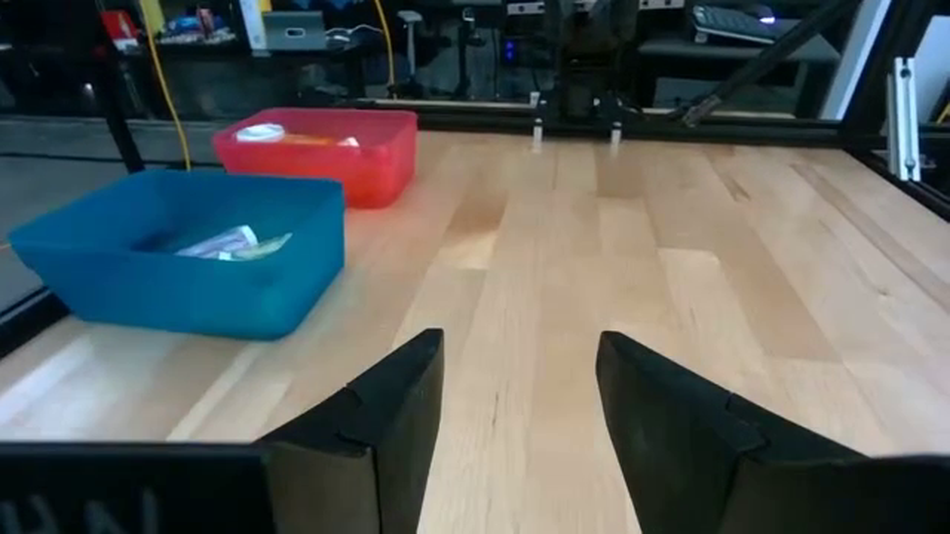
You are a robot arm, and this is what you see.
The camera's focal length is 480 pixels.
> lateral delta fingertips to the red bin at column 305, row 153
Left 7.1in
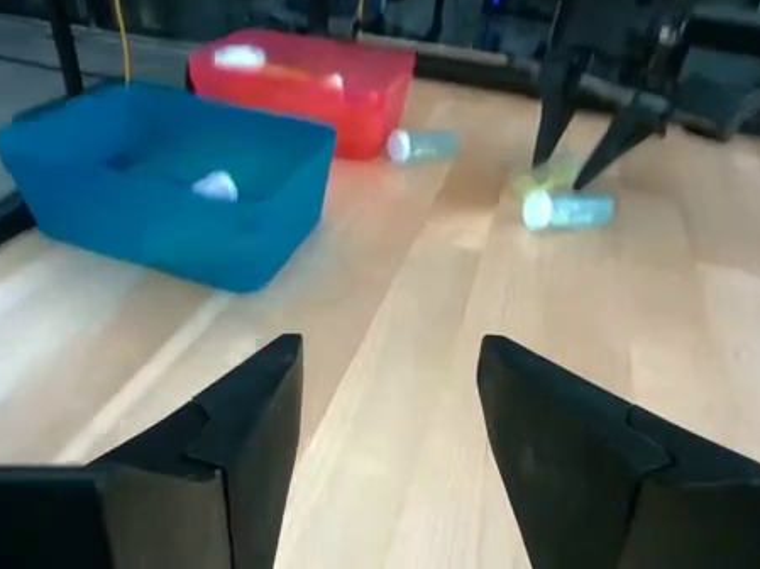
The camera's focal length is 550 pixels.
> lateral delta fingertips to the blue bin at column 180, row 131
Left 5.3in
